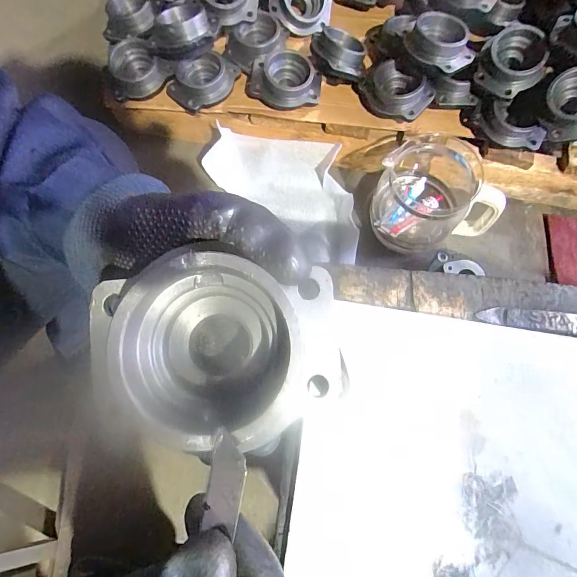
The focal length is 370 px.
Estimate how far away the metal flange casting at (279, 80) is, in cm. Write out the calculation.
Edge pixels: (247, 82), (321, 82)
Actual size ≈ 13.1 cm
Apparent size = 321 − 247 = 74 px
Distance from the camera = focal length × actual size ÷ apparent size = 370 × 13.1 ÷ 74 = 65.5 cm
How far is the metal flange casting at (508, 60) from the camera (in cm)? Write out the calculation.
Edge pixels: (511, 23), (511, 99)
Actual size ≈ 11.7 cm
Apparent size = 99 − 23 = 76 px
Distance from the camera = focal length × actual size ÷ apparent size = 370 × 11.7 ÷ 76 = 57.0 cm
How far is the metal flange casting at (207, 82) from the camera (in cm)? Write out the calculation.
Edge pixels: (220, 54), (183, 108)
Actual size ≈ 11.4 cm
Apparent size = √((220 − 183)² + (108 − 54)²) = 65 px
Distance from the camera = focal length × actual size ÷ apparent size = 370 × 11.4 ÷ 65 = 64.9 cm
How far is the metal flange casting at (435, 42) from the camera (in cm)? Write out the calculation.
Edge pixels: (403, 41), (468, 40)
Actual size ≈ 10.1 cm
Apparent size = √((468 − 403)² + (41 − 40)²) = 65 px
Distance from the camera = focal length × actual size ÷ apparent size = 370 × 10.1 ÷ 65 = 57.5 cm
